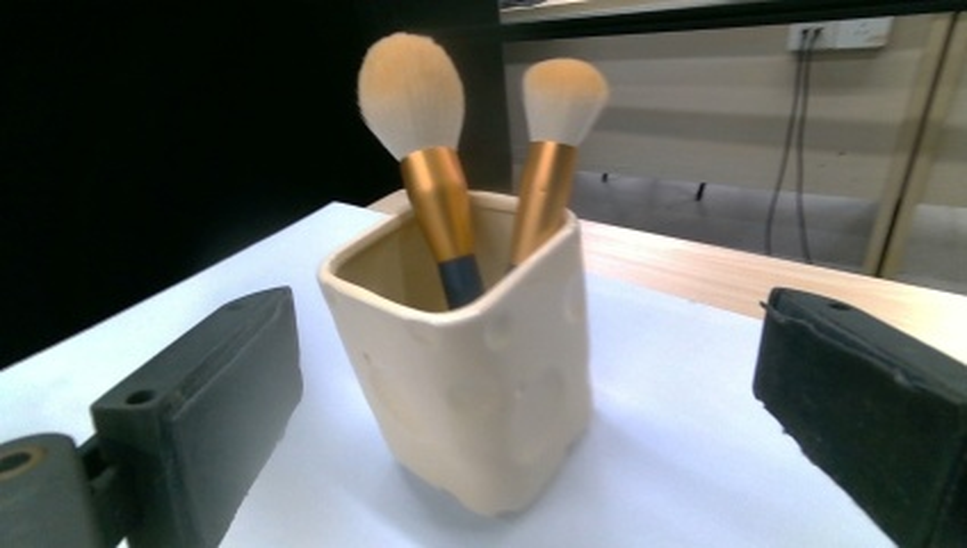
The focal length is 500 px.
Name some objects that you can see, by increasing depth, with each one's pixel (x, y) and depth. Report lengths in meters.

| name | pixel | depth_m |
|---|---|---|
| cream ceramic cup | [484, 400] | 0.162 |
| makeup brush | [564, 99] | 0.168 |
| makeup brush | [409, 90] | 0.192 |
| white power outlet | [872, 33] | 0.980 |
| white power outlet | [826, 33] | 1.020 |

